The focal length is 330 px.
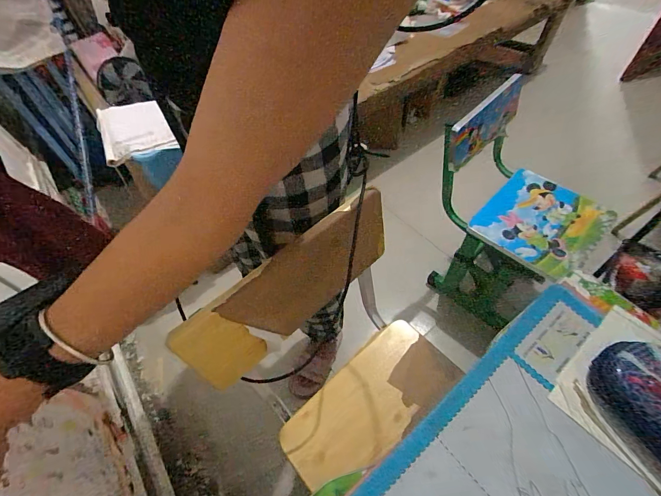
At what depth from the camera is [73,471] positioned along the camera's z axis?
0.459 metres

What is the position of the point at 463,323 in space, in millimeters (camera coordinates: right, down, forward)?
(414, 234, 1031)

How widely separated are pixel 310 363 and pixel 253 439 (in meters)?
0.261

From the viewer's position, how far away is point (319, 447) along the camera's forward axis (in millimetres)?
574

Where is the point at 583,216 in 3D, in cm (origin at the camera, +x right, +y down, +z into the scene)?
(67.9, -8.5, 88.8)

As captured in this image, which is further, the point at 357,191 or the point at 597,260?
the point at 597,260

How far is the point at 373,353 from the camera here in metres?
0.651

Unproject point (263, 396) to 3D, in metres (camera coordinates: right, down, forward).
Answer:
(-0.201, 0.450, 1.006)

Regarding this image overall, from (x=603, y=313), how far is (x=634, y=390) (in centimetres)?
12.1

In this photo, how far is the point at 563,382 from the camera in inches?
17.14

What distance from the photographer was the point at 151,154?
2.716 feet

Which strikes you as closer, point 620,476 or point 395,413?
point 620,476

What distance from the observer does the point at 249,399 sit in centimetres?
100.7

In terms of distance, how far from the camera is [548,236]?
852 millimetres

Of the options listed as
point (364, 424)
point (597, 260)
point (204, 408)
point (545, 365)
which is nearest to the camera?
point (545, 365)

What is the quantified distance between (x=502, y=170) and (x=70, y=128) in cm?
161.6

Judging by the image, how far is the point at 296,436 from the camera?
58.6 centimetres

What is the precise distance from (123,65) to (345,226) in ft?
3.291

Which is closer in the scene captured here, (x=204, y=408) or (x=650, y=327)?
(x=650, y=327)

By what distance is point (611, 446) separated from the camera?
0.391m

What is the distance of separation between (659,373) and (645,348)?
1.83 inches

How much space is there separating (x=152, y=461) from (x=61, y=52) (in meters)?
1.505

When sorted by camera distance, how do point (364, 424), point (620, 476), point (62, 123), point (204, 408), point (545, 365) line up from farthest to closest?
point (62, 123)
point (204, 408)
point (364, 424)
point (545, 365)
point (620, 476)
